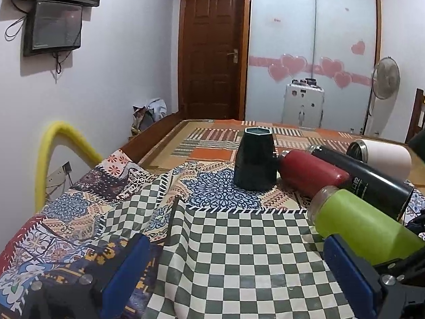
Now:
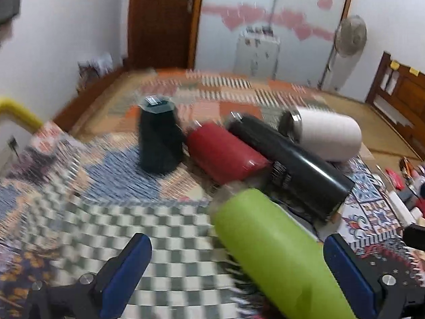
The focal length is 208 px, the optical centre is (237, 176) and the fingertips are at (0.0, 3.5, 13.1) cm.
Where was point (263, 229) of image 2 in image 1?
[360, 216]
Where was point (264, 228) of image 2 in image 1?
[361, 215]
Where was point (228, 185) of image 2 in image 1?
[323, 190]
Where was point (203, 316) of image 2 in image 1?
[317, 293]
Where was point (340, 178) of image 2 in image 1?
[404, 186]
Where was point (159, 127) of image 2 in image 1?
[259, 148]
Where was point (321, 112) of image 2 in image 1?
[379, 142]
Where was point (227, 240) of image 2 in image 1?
[331, 228]
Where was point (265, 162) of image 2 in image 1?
[347, 176]
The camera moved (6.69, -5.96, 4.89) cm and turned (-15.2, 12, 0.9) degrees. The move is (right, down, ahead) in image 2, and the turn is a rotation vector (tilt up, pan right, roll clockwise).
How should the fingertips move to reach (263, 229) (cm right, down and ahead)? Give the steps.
Match in image 1: (360, 216)
Lens distortion: large, but it has little effect on this depth
Corrected for the turn = (360, 216) rotated by (15.2, -12, -0.9) degrees = (306, 158)
Shift in y = 158 - 229 = -71 px
Pixels from centre = 158 - 176 = -18 px
Depth = (focal length * move down - pixels from centre * move ahead) / shift = (208 * (-5.96) - (-18) * 4.89) / (-71) = (-1239.68 - (-88.02)) / (-71) = -1151.66 / (-71) = 16.2 cm
Right of the camera ~ 2.1 cm
Down from the camera ~ 4.3 cm
Offset = (right, down, depth) - fingertips = (2.1, 4.3, 16.2) - (0.0, 3.5, 13.1) = (2.1, 0.8, 3.1) cm
Between the fingers? no
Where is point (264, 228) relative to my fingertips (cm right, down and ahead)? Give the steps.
Match in image 1: (361, 215)
Lens distortion: too large to triangulate
Depth ~ 16.1 cm
Right of the camera = (x - centre x) * depth / focal length = (264 - 237) * 16.1 / 208 = 2.1 cm
Down from the camera = (y - centre y) * depth / focal length = (228 - 176) * 16.1 / 208 = 4.0 cm
Offset = (right, down, depth) - fingertips = (2.1, 4.0, 16.1) - (0.0, 3.5, 13.1) = (2.1, 0.5, 3.0) cm
Between the fingers? no
